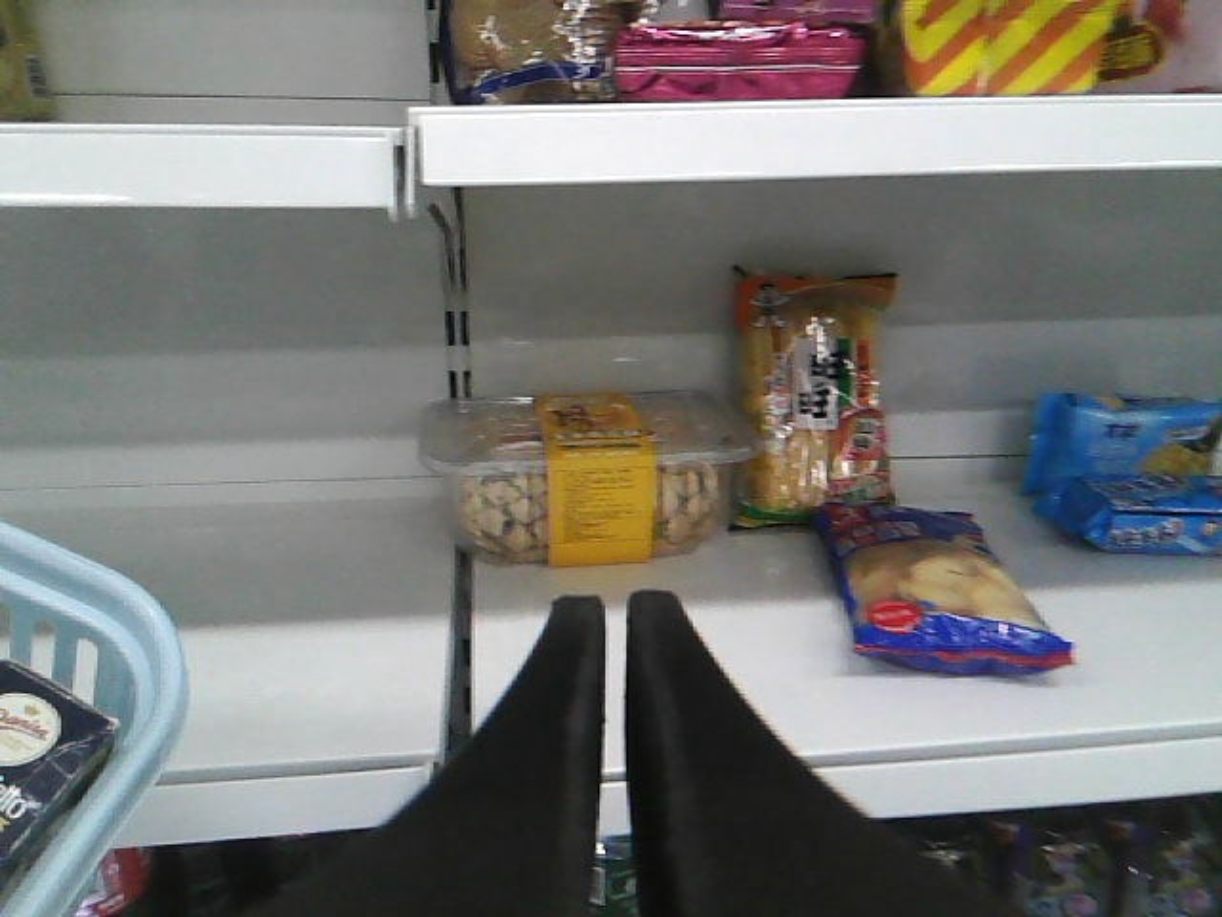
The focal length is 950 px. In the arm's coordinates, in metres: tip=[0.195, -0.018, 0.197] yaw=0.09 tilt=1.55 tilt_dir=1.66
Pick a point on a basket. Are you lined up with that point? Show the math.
Basket: pixel (62, 600)
Where the gripper would land, going straight down: (614, 661)
Error right in the image ≈ -0.184 m
Error up in the image ≈ 0.178 m
Image right, in the arm's axes = (cos(yaw), sin(yaw)) = (cos(0.09), sin(0.09)) = (0.996, 0.090)
Image up, in the arm's axes = (-sin(yaw), cos(yaw)) = (-0.090, 0.996)
Move = error right × image right + error up × image up = -0.184 × (0.996, 0.090) + 0.178 × (-0.090, 0.996) = (-0.199, 0.161) m
Target = tip + move = (0.195, -0.018) + (-0.199, 0.161) = (-0.004, 0.143) m
Length of the move = √((-0.199)² + 0.161²) = 0.256 m
Lined up (within 0.02 m)? 0.256 ≥ 0.02, so no
